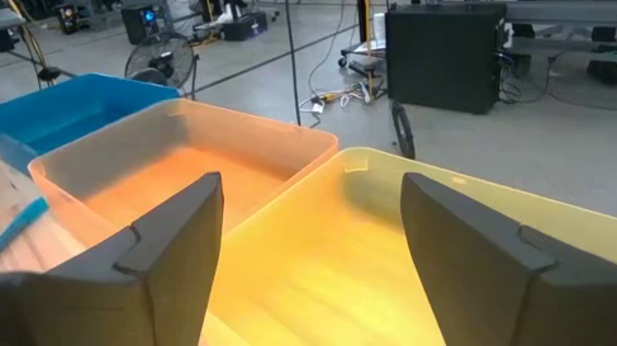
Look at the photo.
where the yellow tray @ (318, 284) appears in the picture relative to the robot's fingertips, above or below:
Below.
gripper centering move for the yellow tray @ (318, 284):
Right 20 millimetres, down 160 millimetres.
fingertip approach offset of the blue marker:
276 millimetres.
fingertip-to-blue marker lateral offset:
Left 269 millimetres.
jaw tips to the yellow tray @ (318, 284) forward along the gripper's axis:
141 millimetres.
